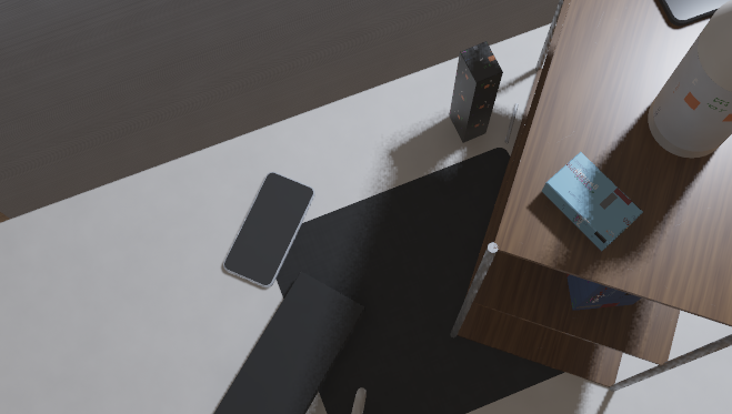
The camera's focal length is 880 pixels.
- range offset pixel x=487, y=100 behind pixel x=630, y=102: 0.348 metres
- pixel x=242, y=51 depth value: 1.487 metres
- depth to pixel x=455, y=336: 1.122 metres
